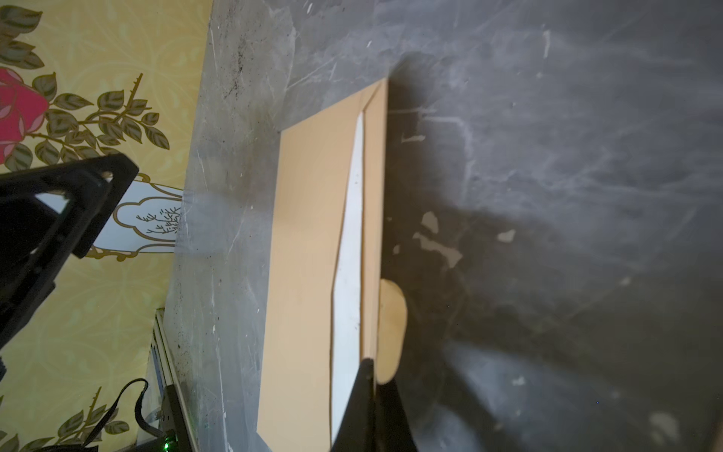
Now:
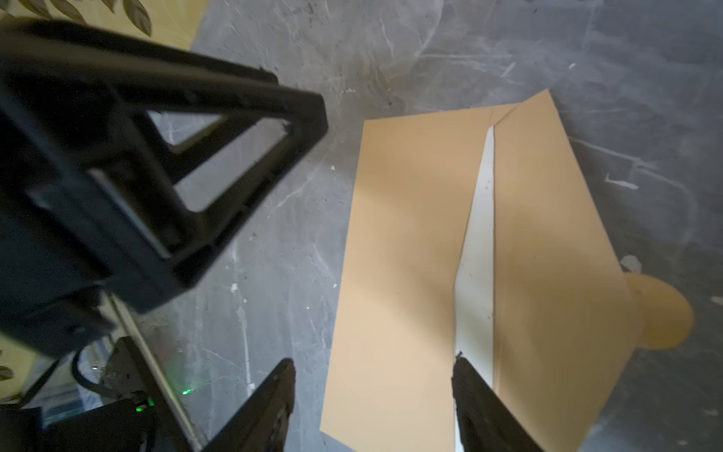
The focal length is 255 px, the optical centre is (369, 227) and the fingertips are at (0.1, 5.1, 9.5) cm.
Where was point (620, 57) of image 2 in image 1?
[398, 17]
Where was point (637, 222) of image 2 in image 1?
[429, 174]
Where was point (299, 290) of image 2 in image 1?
[241, 320]
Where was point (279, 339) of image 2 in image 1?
[235, 368]
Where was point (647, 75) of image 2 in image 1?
[417, 23]
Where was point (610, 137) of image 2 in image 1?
[401, 96]
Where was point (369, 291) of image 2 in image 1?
[283, 315]
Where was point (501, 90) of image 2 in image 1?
[330, 92]
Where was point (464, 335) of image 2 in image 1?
[339, 350]
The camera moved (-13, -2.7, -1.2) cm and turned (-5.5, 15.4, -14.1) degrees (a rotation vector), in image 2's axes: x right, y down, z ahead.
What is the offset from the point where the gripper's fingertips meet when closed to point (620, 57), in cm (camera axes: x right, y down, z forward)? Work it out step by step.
In image 1: (398, 17)
Lens distortion: small
Without the rotation = (398, 17) rotated by (5.5, -15.4, 14.1) degrees = (386, -16)
Parallax in x = 386 - 620 = -234 px
Pixels from centre = 386 - 369 = 17 px
Depth = (focal length × move right - pixels from centre × move ahead) / parallax = (255 × (-13) - 17 × (-1.2)) / (-234) = (-3315 - (-20.4)) / (-234) = -3294.6 / (-234) = 14.1 cm
Right of the camera ≈ 14.0 cm
Down from the camera ≈ -8.8 cm
From the fingertips = (right, down, depth) - fingertips = (14.0, -8.8, 14.1) - (0.1, 5.1, 9.5) = (13.9, -13.9, 4.6) cm
Between the fingers? no
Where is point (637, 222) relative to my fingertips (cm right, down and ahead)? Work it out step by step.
In image 1: (429, 174)
Lens distortion: small
Without the rotation = (429, 174) rotated by (5.5, -15.4, 14.1) degrees = (374, 158)
Parallax in x = 374 - 637 = -263 px
Pixels from centre = 374 - 369 = 5 px
Depth = (focal length × move right - pixels from centre × move ahead) / parallax = (255 × (-13) - 5 × (-1.2)) / (-263) = (-3315 - (-6)) / (-263) = -3309 / (-263) = 12.6 cm
Right of the camera = (x - centre x) × depth / focal length = (637 - 369) × 12.6 / 255 = 13.2 cm
Down from the camera = (y - centre y) × depth / focal length = (222 - 227) × 12.6 / 255 = -0.2 cm
From the fingertips = (right, down, depth) - fingertips = (13.2, -0.2, 12.6) - (0.1, 5.1, 9.5) = (13.1, -5.3, 3.1) cm
Between the fingers? no
